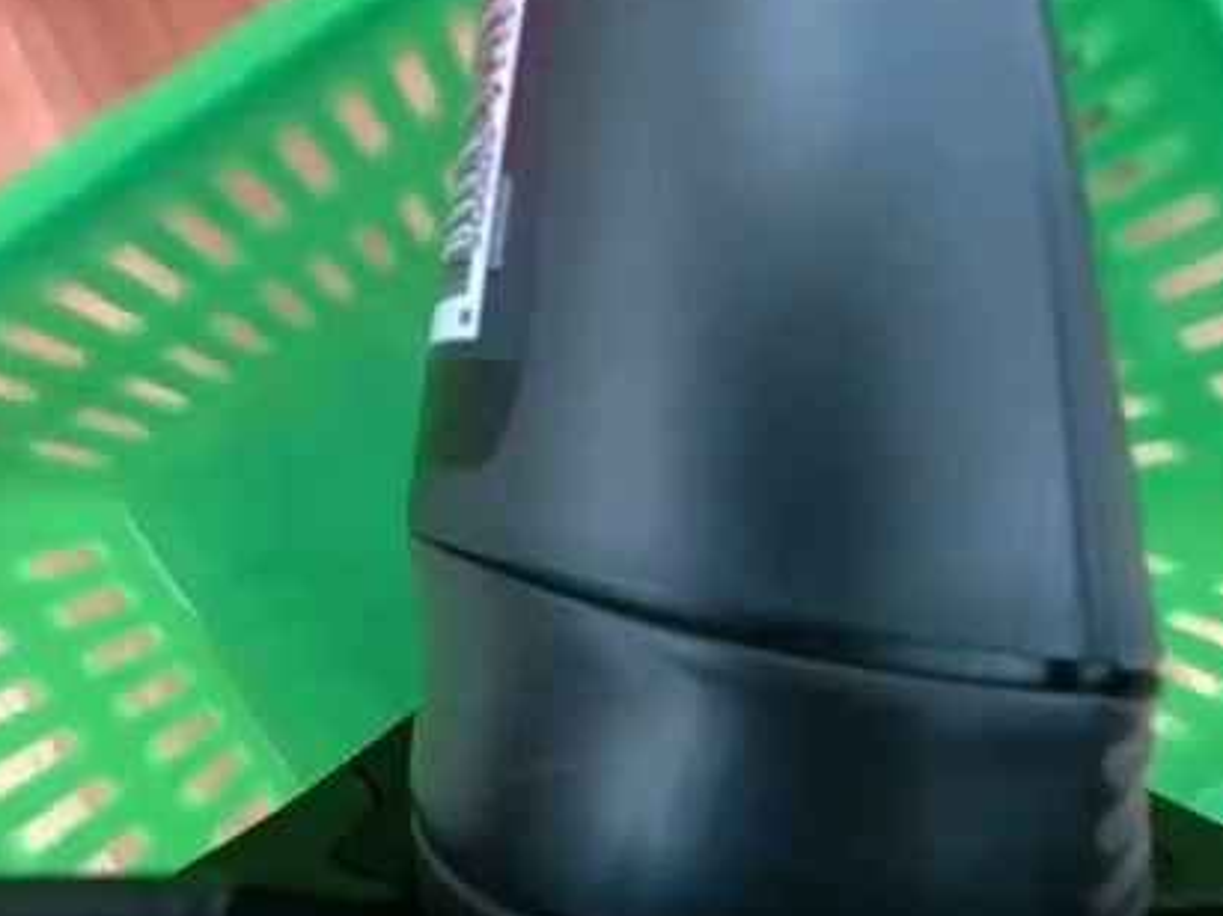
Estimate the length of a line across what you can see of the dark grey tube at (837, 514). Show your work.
Actual size ~ 4.4 cm
Endpoints: (412, 514), (1135, 514)
Size in the image = 1135 - 412 = 723 px
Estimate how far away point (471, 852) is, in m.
0.06
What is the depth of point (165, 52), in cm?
14.3
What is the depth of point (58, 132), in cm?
14.3
